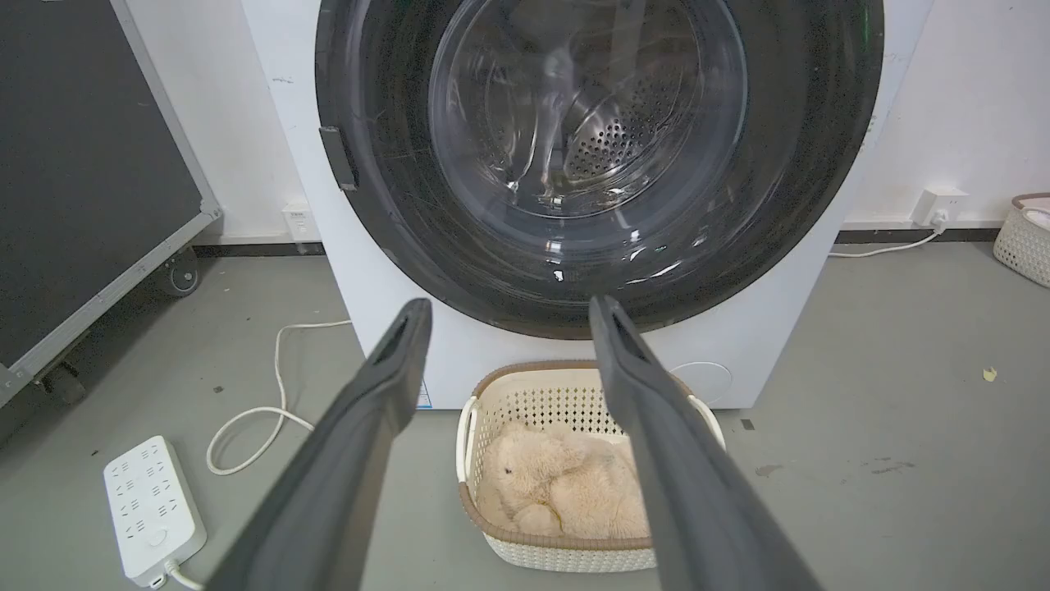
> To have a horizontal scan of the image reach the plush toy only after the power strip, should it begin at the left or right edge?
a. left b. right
a
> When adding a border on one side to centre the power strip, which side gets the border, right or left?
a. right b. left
b
